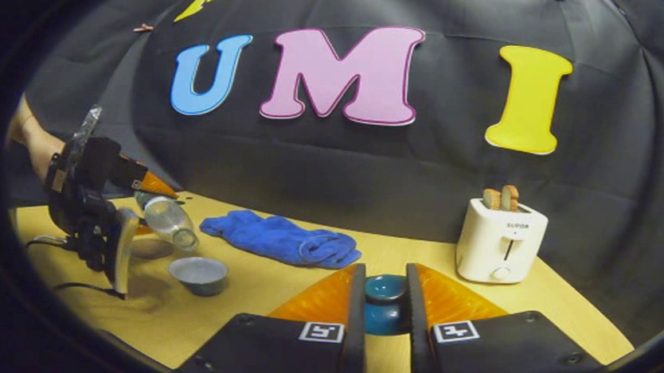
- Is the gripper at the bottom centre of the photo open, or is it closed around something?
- Closed around a teal object.
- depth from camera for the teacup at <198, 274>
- 28.6 cm
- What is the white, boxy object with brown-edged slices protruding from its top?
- It is a toaster containing slices of bread.
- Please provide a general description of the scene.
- A gripper with orange fingers is positioned over a light-coloured tabletop, while a second, hand-held gripper is visible on the left near a clear bottle and a small bowl. A blue cloth lies towards the back of the table, and a toaster stands on the right. Large, colourful letters are displayed on a black backdrop behind the table.
